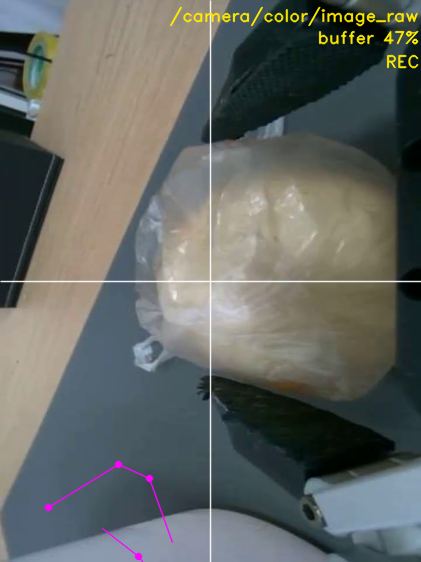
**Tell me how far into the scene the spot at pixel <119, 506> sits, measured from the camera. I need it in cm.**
About 20.2 centimeters

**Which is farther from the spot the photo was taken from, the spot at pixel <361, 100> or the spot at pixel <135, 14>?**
The spot at pixel <135, 14>

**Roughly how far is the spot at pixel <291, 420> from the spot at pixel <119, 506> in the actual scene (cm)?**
About 17.9 centimeters

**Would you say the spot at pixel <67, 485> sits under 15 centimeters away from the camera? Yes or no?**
No

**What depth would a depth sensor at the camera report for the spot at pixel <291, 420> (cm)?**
About 8.8 centimeters

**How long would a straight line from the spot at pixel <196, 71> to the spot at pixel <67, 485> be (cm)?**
About 33.6 centimeters

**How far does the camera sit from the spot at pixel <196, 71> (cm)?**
About 17.9 centimeters

